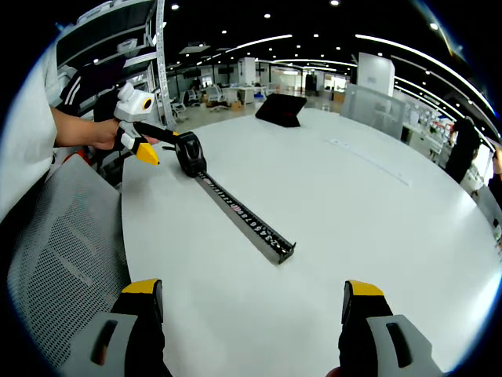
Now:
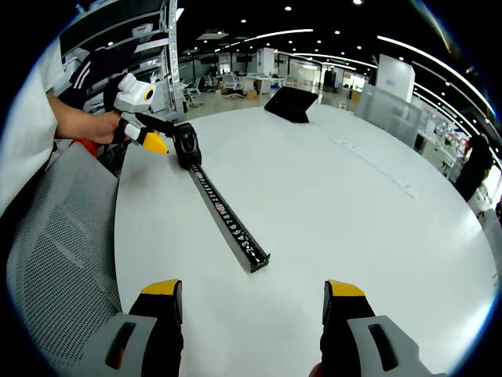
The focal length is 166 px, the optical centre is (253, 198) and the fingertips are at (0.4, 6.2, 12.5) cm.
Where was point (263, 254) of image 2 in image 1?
[288, 244]
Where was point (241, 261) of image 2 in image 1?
[266, 255]
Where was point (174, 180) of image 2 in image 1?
[180, 187]
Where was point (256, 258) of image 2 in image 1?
[281, 249]
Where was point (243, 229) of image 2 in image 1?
[264, 225]
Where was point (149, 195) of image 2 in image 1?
[156, 202]
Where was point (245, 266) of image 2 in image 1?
[271, 258]
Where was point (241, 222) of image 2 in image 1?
[260, 219]
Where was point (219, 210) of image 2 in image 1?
[235, 210]
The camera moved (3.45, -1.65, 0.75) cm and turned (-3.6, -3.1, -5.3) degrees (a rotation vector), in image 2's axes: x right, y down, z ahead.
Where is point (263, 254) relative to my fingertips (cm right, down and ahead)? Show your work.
In image 1: (288, 244)
Lens distortion: small
Without the rotation = (288, 244) rotated by (3.6, 3.1, 5.3) degrees = (293, 237)
Disparity in x = 293 - 263 = 30 px
Pixels from centre = 293 - 253 = 40 px
Depth = (focal length * move right - pixels from centre * move ahead) / disparity = (166 * 3.45 - 40 * 0.75) / 30 = (572.7 - 30) / 30 = 542.7 / 30 = 18.1 cm
Right of the camera = (x - centre x) * depth / focal length = (263 - 253) * 18.1 / 166 = 1.1 cm
Down from the camera = (y - centre y) * depth / focal length = (254 - 198) * 18.1 / 166 = 6.1 cm
Offset = (right, down, depth) - fingertips = (1.1, 6.1, 18.1) - (0.4, 6.2, 12.5) = (0.7, -0.1, 5.6) cm
Between the fingers? no
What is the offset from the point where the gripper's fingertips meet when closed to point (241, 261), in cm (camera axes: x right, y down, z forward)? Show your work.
In image 1: (266, 255)
Lens distortion: small
Without the rotation = (266, 255) rotated by (3.6, 3.1, 5.3) degrees = (270, 245)
Disparity in x = 270 - 241 = 29 px
Pixels from centre = 270 - 253 = 17 px
Depth = (focal length * move right - pixels from centre * move ahead) / disparity = (166 * 3.45 - 17 * 0.75) / 29 = (572.7 - 12.75) / 29 = 559.95 / 29 = 19.3 cm
Right of the camera: about -1.5 cm
Down from the camera: about 7.7 cm
Offset = (right, down, depth) - fingertips = (-1.5, 7.7, 19.3) - (0.4, 6.2, 12.5) = (-1.9, 1.5, 6.8) cm
Between the fingers? no
